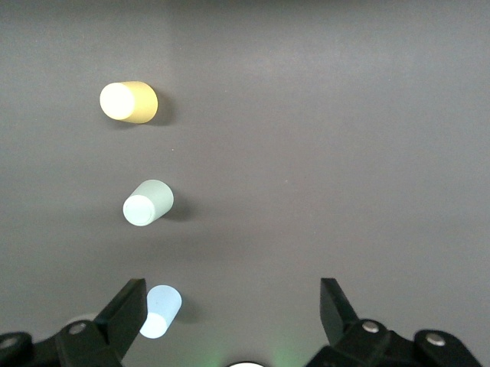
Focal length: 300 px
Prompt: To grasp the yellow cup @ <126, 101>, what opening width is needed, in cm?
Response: Roughly 6.3 centimetres.

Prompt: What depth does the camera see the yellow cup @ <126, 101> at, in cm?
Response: Roughly 46.4 centimetres.

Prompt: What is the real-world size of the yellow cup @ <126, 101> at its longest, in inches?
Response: Roughly 4.0 inches.

